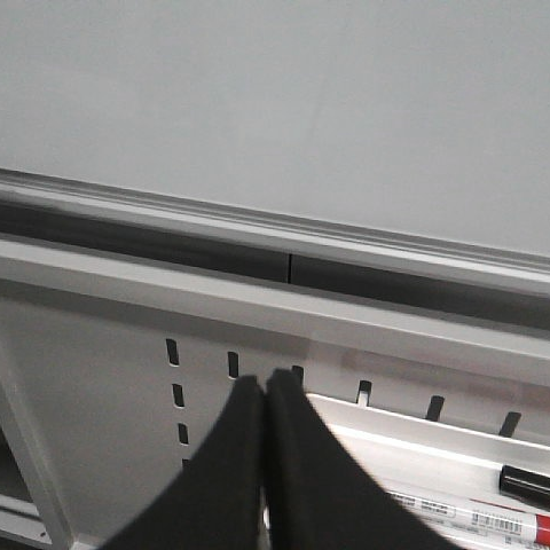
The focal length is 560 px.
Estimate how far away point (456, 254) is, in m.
0.248
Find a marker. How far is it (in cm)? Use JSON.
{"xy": [465, 515], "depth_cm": 29.6}
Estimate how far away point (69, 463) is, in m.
0.467
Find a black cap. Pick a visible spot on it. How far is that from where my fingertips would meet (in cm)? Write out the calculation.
Where the fingertips would meet: pixel (271, 415), depth ≈ 11.7 cm
Black cap: pixel (542, 492), depth ≈ 30.4 cm
Forward = object depth − fingertip depth = 30.4 − 11.7 = 18.7 cm
Right of the fingertips ≈ 14.7 cm
Down from the fingertips ≈ 9.1 cm
Distance = √(forward² + right² + down²) = √(18.7² + 14.7² + 9.1²) = 25.5 cm
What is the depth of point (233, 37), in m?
0.214
